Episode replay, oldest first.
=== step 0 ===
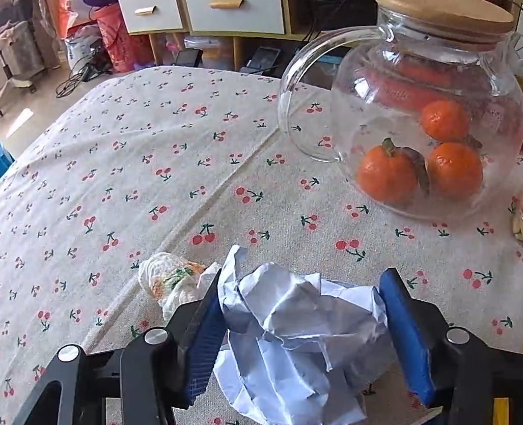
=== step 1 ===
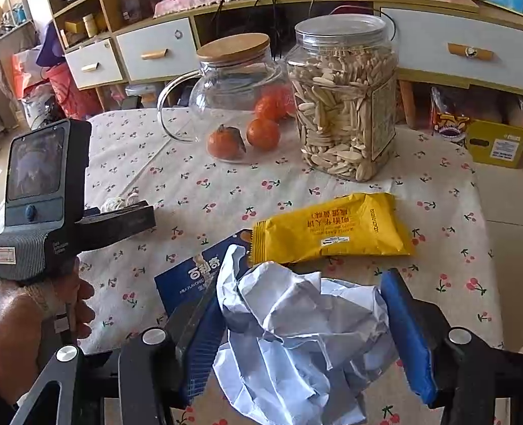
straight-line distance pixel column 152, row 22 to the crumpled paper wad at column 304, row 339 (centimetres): 109.5
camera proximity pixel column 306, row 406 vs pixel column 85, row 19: pixel column 306, row 406
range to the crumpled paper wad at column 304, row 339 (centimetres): 8.7
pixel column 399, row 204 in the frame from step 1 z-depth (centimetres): 26.8
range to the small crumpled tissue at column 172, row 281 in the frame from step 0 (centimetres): 16.0
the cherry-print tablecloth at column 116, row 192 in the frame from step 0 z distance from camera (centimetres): 24.6
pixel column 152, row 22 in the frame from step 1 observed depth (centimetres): 86.7
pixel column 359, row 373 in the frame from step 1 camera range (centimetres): 8.9
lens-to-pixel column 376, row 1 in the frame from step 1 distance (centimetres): 59.3
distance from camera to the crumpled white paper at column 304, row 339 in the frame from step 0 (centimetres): 8.9
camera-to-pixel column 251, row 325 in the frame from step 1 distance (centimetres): 9.9
